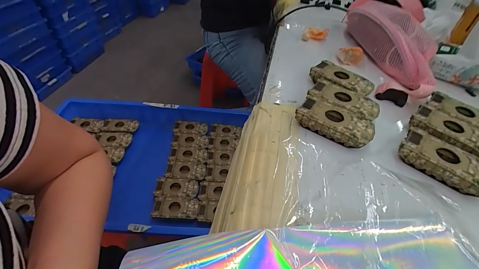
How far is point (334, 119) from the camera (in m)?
0.309
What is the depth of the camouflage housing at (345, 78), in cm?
39.3
